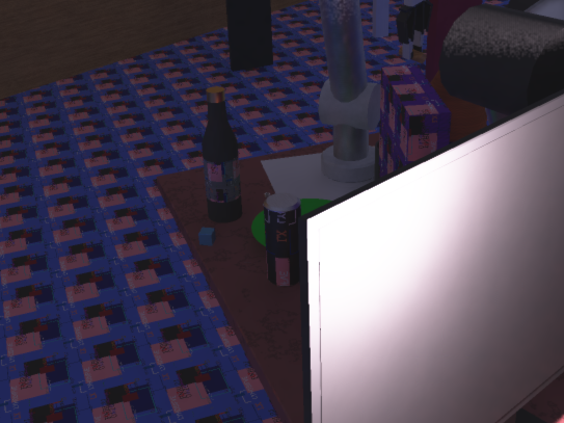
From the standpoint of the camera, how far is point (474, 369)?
662mm

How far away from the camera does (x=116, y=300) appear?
86.70 inches

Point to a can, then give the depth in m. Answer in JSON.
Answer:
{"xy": [282, 238], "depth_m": 1.083}

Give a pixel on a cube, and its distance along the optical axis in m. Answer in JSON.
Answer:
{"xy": [207, 236], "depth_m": 1.228}

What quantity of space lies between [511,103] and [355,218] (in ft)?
1.20

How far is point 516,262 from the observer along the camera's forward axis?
0.65m

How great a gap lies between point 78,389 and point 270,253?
0.99m

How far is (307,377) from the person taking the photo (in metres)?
0.51

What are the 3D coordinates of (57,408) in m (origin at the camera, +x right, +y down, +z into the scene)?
(-0.544, 0.479, 1.817)

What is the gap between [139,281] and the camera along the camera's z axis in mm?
2289

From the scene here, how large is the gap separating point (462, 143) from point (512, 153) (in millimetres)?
68

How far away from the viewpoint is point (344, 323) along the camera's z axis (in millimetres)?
506

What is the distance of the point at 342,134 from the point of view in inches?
54.89

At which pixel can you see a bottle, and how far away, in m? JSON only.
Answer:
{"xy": [220, 161], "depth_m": 1.244}

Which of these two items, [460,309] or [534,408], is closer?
[460,309]

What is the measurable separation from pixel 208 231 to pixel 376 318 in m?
0.73

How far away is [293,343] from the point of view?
101.4 cm

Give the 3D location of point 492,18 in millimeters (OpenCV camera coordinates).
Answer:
(217, -199, 795)
